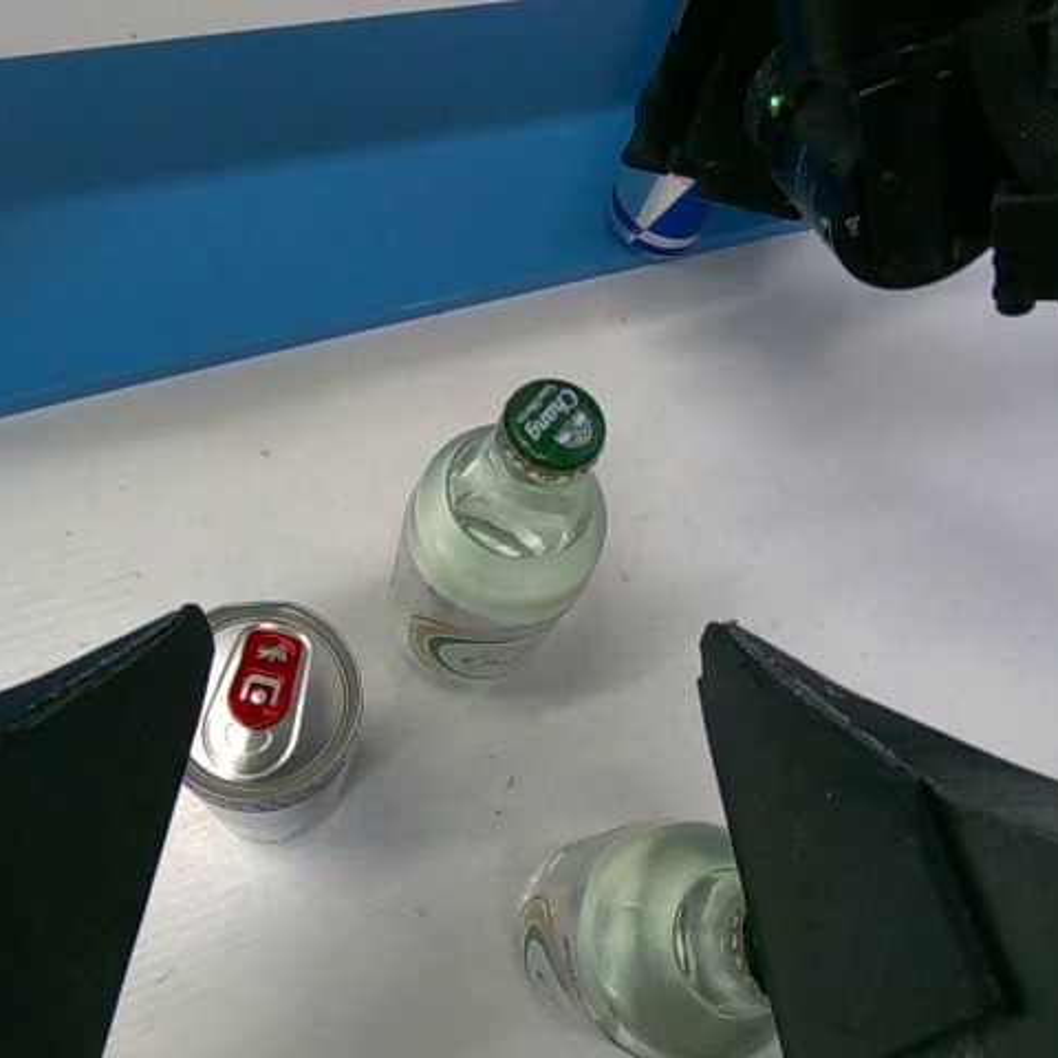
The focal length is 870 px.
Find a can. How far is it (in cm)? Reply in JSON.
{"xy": [657, 208], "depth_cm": 43.0}
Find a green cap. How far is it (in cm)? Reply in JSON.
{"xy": [556, 424], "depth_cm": 22.1}
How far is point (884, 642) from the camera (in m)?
0.408
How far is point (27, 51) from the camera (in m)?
0.449
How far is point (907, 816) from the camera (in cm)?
7.6
